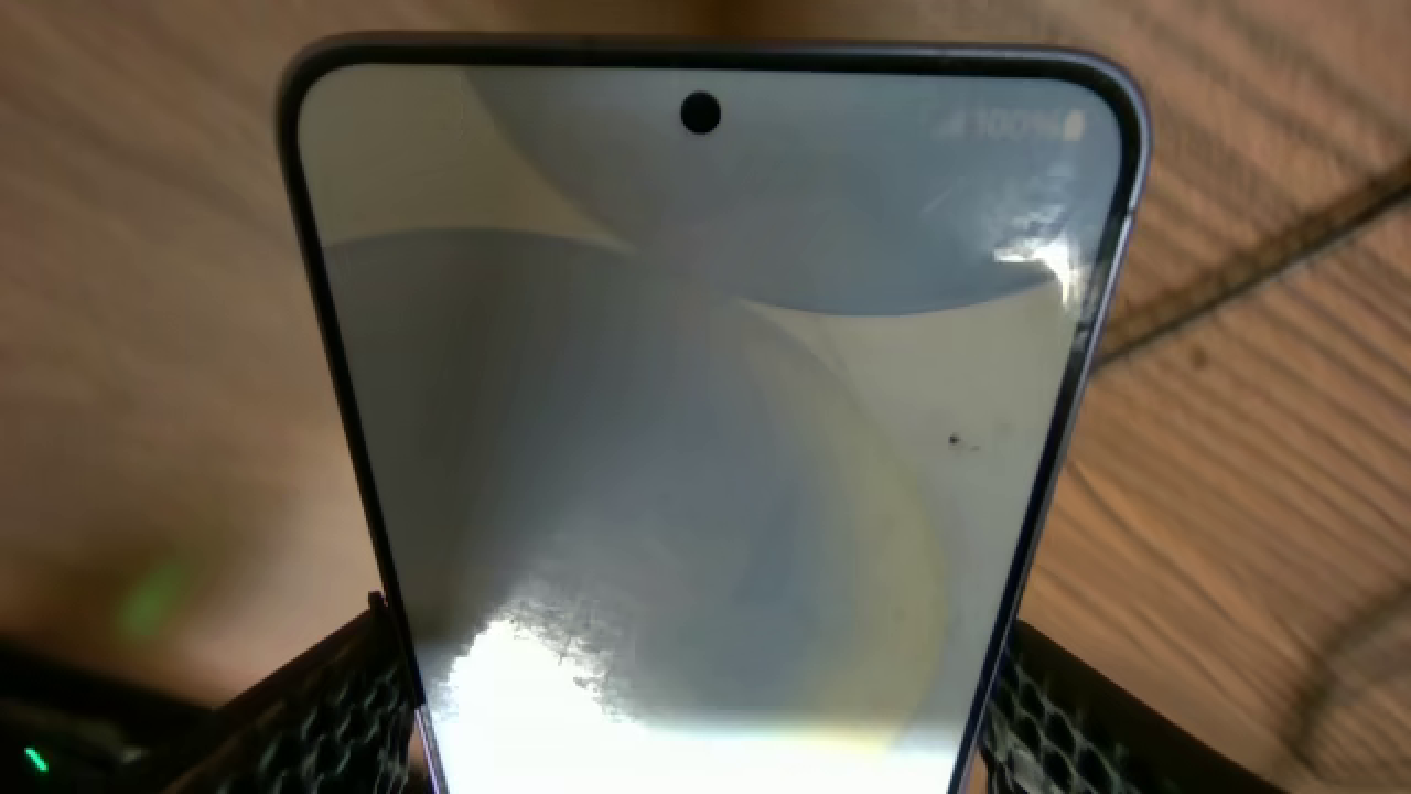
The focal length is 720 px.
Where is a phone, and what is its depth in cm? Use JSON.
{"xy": [713, 272], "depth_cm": 6.6}
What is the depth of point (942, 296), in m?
0.066
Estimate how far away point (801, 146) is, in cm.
6.2
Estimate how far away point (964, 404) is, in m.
0.070
